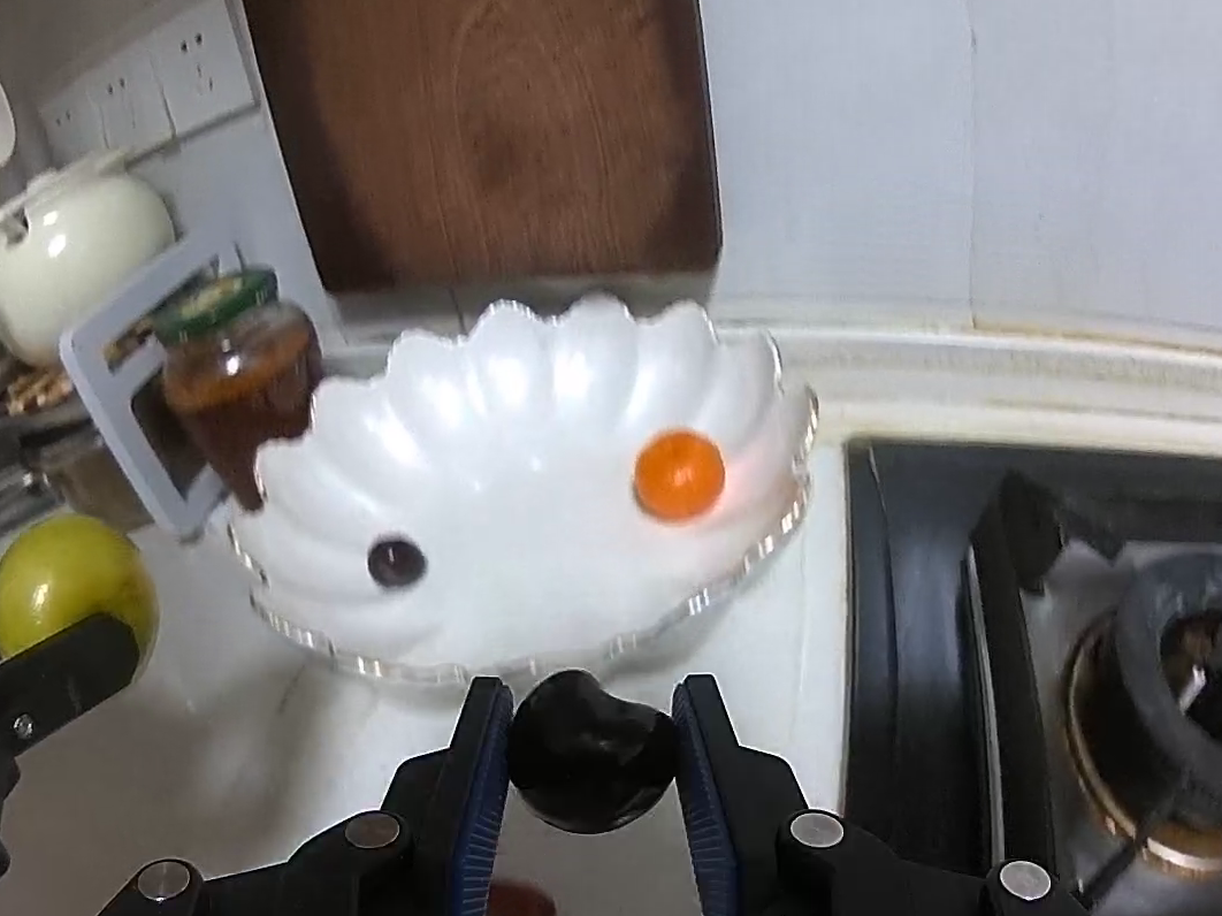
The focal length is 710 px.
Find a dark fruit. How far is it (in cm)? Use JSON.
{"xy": [590, 760], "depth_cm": 10.7}
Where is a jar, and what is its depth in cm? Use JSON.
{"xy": [238, 381], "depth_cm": 35.9}
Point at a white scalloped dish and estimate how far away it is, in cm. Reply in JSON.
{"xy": [495, 448], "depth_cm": 42.3}
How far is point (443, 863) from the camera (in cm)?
7.4
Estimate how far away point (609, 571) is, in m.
0.336
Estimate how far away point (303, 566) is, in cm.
32.9
